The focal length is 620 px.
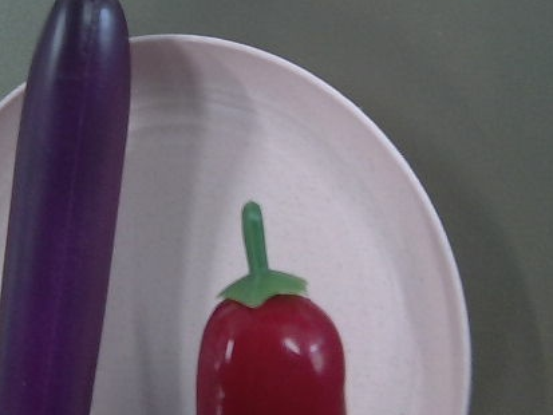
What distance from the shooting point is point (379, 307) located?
0.242m

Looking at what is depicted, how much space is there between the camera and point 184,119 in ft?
0.857

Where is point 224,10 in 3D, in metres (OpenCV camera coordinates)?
(-0.023, -0.086, 0.265)

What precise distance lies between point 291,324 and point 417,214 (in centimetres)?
8.4

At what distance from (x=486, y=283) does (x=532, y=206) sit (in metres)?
0.033

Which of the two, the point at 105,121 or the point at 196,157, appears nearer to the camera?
the point at 105,121

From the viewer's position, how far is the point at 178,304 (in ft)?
0.860

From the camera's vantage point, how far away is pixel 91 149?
0.213 metres

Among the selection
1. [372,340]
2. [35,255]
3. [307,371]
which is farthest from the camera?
[372,340]

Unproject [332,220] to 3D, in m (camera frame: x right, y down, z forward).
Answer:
(0.022, 0.005, 0.248)

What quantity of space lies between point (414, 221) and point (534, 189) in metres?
0.050

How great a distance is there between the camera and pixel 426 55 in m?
0.248

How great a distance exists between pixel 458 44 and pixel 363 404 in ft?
0.470

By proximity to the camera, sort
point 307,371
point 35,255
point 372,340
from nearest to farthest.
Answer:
point 307,371, point 35,255, point 372,340

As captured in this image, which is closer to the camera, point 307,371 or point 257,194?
point 307,371

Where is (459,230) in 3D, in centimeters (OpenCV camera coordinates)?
(6.9, 0.9, 24.4)

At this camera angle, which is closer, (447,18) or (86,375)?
(86,375)

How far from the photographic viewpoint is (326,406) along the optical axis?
0.490 ft

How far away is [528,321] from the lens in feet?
0.783

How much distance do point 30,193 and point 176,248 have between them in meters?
0.070

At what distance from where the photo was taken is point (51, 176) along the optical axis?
0.692 feet

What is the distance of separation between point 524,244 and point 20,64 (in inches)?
9.15

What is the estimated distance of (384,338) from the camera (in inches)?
9.52
